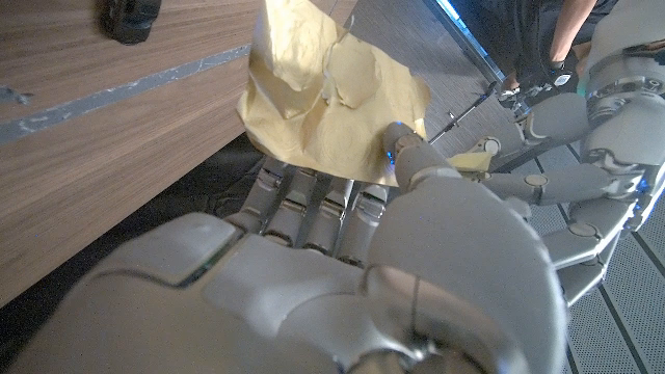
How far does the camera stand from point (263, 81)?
0.118 metres

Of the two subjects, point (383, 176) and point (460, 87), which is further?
point (460, 87)

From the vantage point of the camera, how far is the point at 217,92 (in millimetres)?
392

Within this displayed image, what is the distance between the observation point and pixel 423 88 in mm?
144

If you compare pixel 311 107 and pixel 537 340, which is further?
pixel 311 107

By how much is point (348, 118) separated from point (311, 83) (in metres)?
0.027

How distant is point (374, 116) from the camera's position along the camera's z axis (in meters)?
0.132

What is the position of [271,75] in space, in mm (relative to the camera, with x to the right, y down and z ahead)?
(-33, -56, 117)

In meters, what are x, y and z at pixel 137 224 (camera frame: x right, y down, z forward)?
(-0.374, 0.052, 0.434)

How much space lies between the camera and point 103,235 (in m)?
0.398

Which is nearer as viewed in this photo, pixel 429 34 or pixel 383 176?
pixel 383 176

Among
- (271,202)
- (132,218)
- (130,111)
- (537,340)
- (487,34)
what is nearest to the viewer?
(537,340)

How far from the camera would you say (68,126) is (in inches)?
8.36

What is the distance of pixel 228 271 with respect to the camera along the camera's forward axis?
0.061 metres

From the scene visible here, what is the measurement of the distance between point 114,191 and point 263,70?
1.190ft

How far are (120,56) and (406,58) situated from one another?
78.53 inches

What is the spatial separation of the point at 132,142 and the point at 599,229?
46.2 cm

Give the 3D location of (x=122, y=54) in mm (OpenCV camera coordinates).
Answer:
(-195, -118, 210)

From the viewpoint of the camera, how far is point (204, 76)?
1.090ft

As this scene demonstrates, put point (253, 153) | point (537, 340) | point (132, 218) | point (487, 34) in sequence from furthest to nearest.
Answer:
point (487, 34) > point (253, 153) > point (132, 218) > point (537, 340)

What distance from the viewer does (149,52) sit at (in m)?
0.232

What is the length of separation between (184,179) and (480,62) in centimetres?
202.5

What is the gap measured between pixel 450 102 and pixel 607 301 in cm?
144.5
